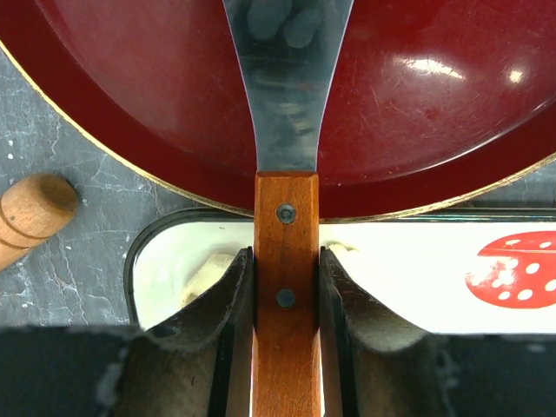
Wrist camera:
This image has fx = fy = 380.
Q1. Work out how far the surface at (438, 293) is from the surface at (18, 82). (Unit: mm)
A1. Somewhere around 228 mm.

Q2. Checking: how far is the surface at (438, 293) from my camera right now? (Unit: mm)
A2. 178 mm.

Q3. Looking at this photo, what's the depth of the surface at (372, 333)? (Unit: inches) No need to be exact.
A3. Estimated at 3 in.

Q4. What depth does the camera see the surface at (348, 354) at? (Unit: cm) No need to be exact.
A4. Approximately 6 cm.

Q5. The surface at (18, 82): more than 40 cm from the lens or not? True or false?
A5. false

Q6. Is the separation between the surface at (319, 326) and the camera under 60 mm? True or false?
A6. false

